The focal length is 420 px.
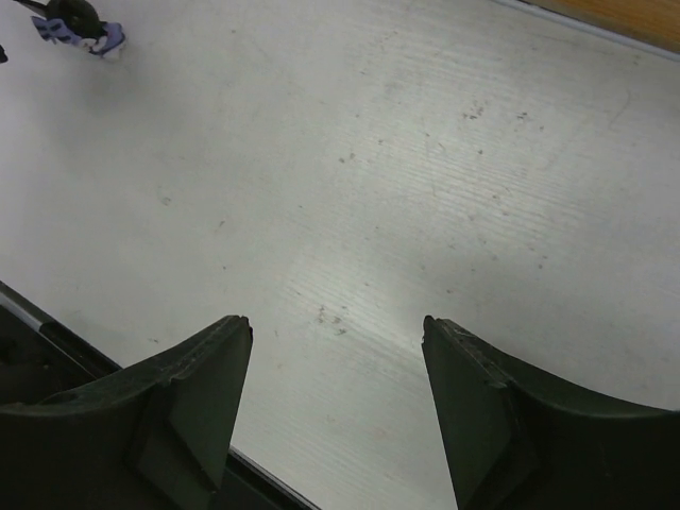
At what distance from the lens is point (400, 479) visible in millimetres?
252

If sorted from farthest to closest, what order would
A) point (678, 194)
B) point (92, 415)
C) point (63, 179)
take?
point (63, 179) → point (678, 194) → point (92, 415)

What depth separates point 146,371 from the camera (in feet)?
0.299

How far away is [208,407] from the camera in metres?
0.111

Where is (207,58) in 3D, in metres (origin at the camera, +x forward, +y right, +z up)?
(0.298, -0.093, 0.140)

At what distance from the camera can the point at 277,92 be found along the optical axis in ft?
0.912

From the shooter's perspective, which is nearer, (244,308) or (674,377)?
(674,377)

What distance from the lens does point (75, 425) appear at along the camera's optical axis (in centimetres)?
5.6

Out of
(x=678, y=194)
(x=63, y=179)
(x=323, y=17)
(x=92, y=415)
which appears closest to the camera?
(x=92, y=415)

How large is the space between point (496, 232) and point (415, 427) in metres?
0.124

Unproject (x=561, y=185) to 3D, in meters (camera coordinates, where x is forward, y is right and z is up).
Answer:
(0.220, 0.118, 0.036)

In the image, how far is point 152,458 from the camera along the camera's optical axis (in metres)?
0.079

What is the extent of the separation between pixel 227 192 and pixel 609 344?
0.812 ft

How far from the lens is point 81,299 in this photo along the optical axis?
34.4 centimetres

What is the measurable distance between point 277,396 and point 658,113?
0.270 metres

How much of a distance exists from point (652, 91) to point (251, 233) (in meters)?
0.240

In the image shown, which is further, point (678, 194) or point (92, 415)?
point (678, 194)

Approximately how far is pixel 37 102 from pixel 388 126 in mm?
316

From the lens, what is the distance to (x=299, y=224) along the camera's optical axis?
274 mm

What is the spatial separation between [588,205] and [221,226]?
8.91 inches

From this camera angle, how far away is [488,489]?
0.092m

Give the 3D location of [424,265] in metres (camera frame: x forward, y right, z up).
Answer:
(0.245, 0.051, -0.007)

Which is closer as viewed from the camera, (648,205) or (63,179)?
(648,205)
